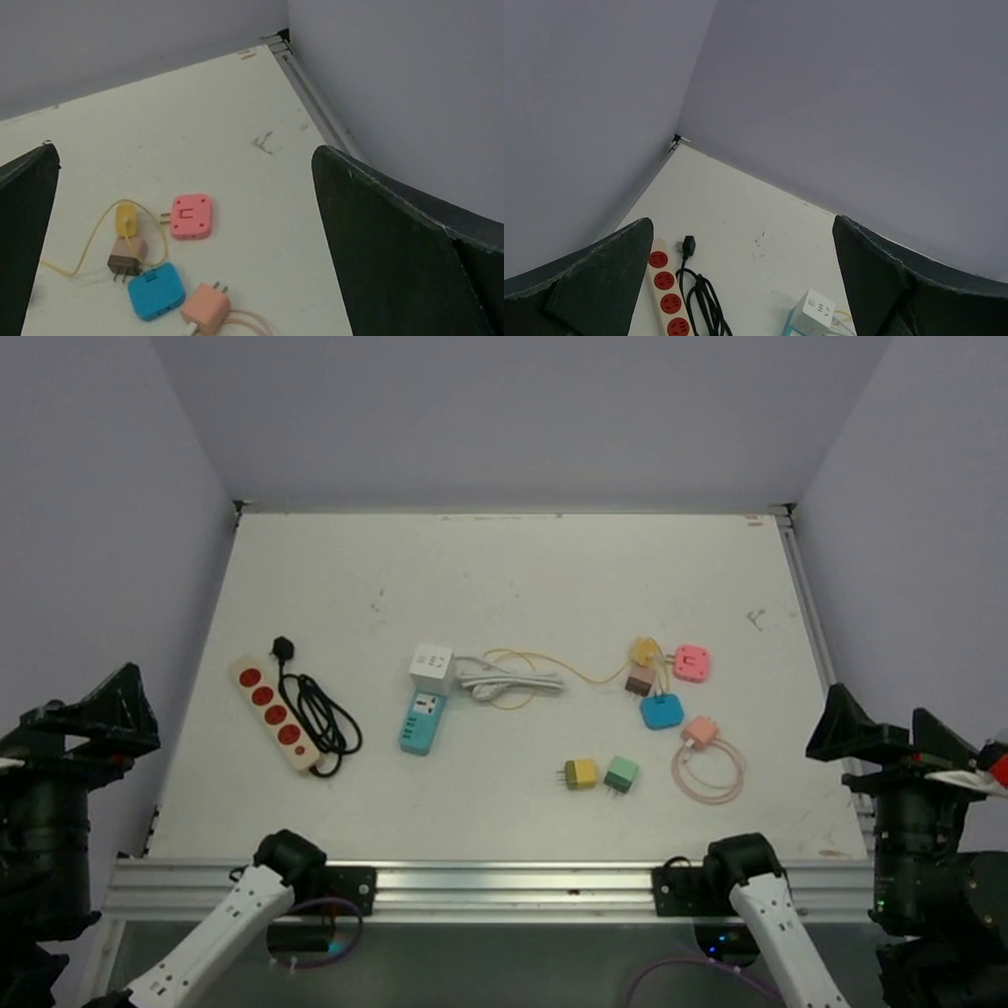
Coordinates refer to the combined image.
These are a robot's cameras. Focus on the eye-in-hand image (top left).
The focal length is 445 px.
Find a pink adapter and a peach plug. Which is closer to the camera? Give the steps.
Pink adapter: pixel (193, 216), depth ≈ 61.1 cm
Peach plug: pixel (210, 310), depth ≈ 49.6 cm
Compare the depths: 49.6 < 61.1
Answer: peach plug
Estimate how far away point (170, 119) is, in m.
0.797
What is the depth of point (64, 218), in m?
0.678
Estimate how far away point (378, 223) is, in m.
0.099
